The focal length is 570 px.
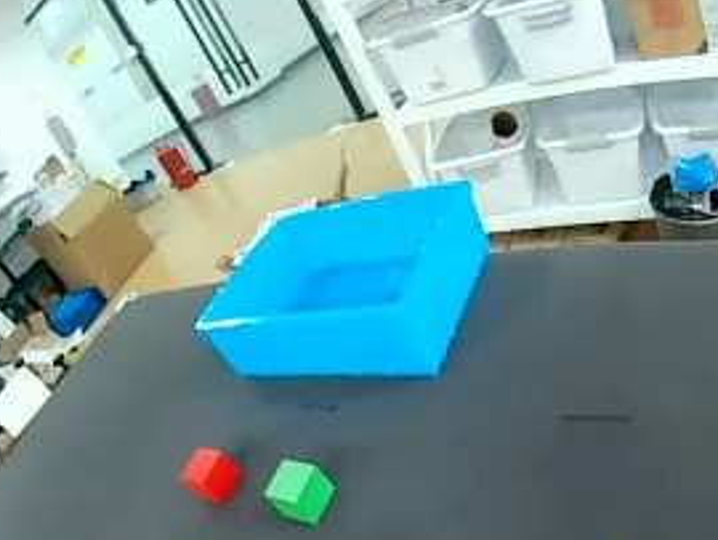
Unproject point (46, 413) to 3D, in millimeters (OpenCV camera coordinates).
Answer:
(-463, 182, 714)

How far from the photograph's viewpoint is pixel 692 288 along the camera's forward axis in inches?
14.05

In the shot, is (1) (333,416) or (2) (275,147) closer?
(1) (333,416)

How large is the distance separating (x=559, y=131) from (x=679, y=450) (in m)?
1.416

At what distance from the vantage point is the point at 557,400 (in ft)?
1.108

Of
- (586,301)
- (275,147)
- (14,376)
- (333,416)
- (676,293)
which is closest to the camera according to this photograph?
(676,293)

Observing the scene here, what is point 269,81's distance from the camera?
3.892m

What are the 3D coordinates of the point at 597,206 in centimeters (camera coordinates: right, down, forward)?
(66.4, -20.3, 150.2)

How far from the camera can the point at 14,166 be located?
4.156 meters

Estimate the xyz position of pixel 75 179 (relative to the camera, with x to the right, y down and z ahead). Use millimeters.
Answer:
(-2319, -835, 4187)

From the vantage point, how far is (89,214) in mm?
3374

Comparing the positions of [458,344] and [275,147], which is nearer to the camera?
[458,344]

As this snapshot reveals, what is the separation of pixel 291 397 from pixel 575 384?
0.239 m

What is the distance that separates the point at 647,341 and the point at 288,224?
1.247 feet

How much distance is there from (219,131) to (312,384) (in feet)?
13.712

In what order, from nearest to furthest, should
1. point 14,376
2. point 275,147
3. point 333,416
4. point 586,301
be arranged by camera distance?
point 586,301
point 333,416
point 14,376
point 275,147

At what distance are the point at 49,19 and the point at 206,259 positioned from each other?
319.3 cm

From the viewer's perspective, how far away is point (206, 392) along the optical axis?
0.542 m

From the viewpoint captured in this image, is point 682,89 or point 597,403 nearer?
point 597,403

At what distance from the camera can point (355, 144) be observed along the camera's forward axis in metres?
3.294

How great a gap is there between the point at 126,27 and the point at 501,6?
3.708 m

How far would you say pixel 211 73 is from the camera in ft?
13.159

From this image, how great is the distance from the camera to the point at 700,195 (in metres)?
1.199
